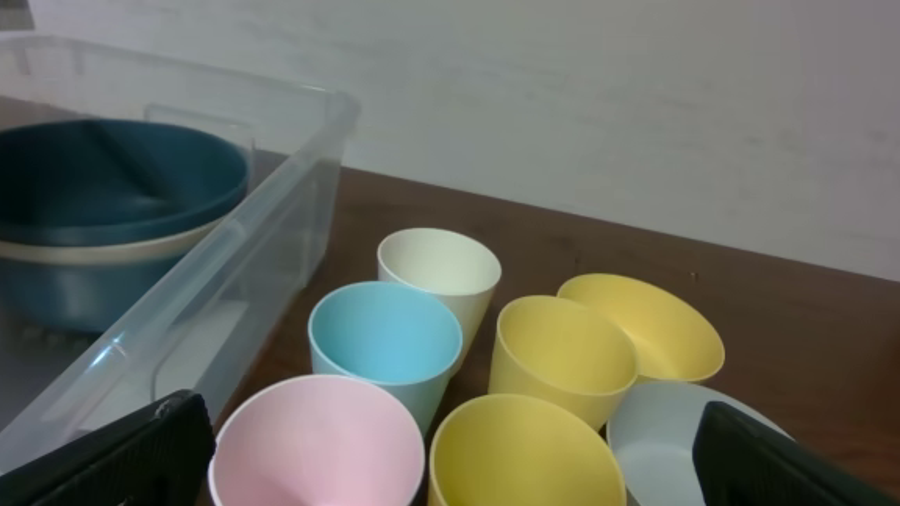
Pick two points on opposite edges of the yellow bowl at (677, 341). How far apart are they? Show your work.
Physical size ≈ 10.7 cm
Opposite edges: (599, 273), (702, 380)
Apparent size = √((702 - 599)² + (380 - 273)²) = 149 px
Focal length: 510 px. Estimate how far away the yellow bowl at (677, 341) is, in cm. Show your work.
Depth = focal length · physical size / apparent size = 510 · 10.7 / 149 = 36.6 cm
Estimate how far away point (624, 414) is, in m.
0.304
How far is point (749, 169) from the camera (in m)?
0.562
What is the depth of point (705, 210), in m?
0.591
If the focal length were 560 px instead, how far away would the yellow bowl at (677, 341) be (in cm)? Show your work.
Depth = focal length · physical size / apparent size = 560 · 10.7 / 149 = 40.2 cm
